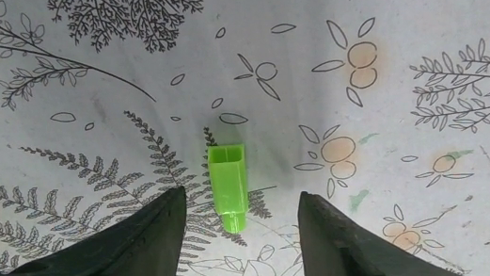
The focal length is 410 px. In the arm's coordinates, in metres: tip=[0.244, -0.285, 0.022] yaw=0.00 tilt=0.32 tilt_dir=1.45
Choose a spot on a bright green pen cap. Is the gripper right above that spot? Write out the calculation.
Bright green pen cap: at (227, 154)
Spot straight below the gripper: (238, 201)
Offset right in the picture ~ -0.004 m
Offset up in the picture ~ 0.016 m
Picture right, in the arm's axes = (cos(yaw), sin(yaw)) = (cos(0.00), sin(0.00)) = (1.000, 0.000)
Picture up, in the arm's axes = (-sin(yaw), cos(yaw)) = (0.000, 1.000)
Move = offset right * picture right + offset up * picture up = -0.004 * (1.000, 0.000) + 0.016 * (0.000, 1.000) = (-0.004, 0.016) m
Goal = tip + move = (0.244, -0.285) + (-0.004, 0.016) = (0.240, -0.269) m
Length of the move = sqrt((-0.004)**2 + 0.016**2) = 0.016 m
Lined up (within 0.02 m)? 0.016 < 0.02, so yes
